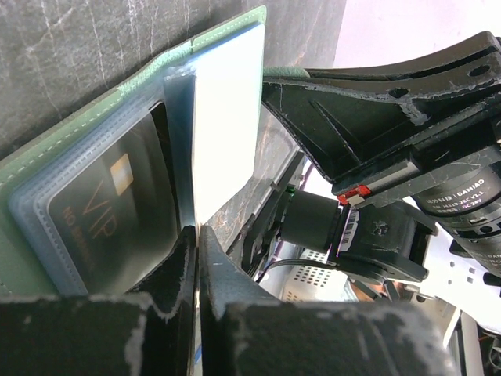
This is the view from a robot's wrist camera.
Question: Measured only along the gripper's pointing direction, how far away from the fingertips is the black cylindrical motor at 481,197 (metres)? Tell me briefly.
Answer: 0.032 metres ahead.

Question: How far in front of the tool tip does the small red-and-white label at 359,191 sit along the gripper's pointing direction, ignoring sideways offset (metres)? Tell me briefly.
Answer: About 0.045 metres.

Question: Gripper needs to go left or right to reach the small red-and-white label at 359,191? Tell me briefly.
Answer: Right.

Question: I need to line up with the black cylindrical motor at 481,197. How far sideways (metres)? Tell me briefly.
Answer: Approximately 0.157 metres right.

